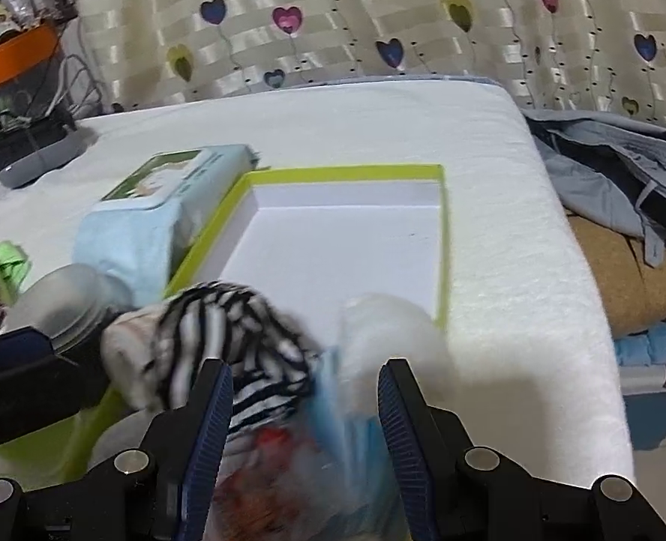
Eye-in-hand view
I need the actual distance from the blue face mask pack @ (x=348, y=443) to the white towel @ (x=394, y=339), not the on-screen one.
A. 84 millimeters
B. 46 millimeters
B.
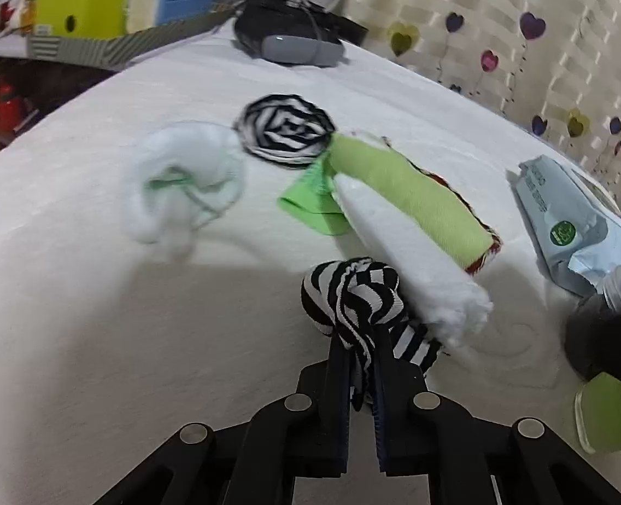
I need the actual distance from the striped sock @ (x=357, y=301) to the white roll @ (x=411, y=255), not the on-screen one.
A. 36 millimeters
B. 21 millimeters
A.
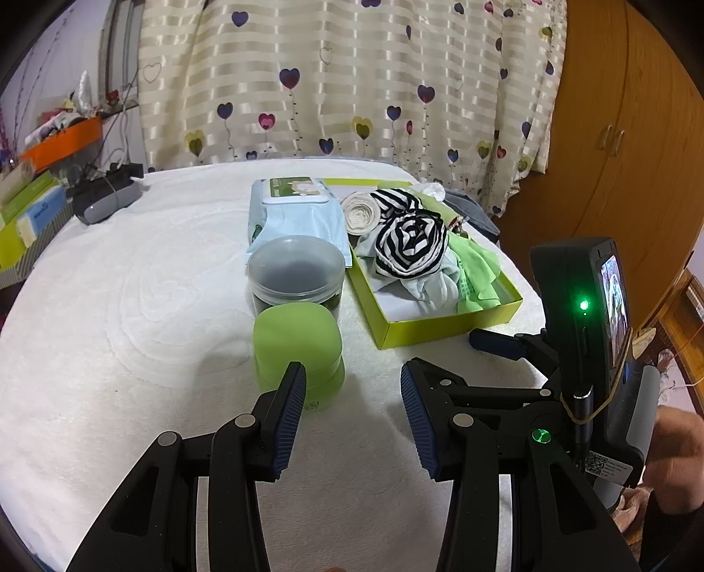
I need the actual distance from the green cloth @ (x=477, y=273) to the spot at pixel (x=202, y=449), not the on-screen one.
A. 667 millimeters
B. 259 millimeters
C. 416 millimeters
B.
